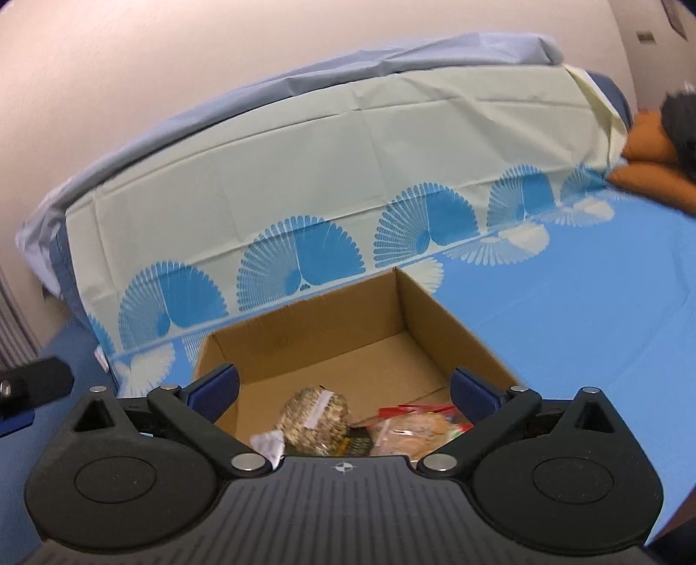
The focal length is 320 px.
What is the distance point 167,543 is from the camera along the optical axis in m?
0.03

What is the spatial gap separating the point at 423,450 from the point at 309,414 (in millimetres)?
149

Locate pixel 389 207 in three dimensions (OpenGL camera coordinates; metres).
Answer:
(0.095, 0.181, -0.686)

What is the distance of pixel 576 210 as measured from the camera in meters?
0.70

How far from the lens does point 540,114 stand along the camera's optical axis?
706 mm

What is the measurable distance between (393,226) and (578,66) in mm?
1103

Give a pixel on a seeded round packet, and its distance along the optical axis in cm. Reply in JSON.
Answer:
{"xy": [315, 417], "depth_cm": 33.4}

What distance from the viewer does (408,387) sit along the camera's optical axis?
0.37 metres

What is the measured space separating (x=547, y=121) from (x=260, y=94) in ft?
2.58

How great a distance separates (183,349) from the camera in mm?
636

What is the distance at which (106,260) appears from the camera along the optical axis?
576mm

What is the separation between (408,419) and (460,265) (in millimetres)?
460

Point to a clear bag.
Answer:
[417,428]

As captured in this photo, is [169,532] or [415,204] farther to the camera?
[415,204]

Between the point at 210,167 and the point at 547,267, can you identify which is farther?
the point at 210,167

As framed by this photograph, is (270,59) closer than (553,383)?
No

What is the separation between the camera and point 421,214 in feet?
2.30

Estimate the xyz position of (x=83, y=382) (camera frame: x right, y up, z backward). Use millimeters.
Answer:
(-519, -181, -470)

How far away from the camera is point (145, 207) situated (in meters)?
0.58
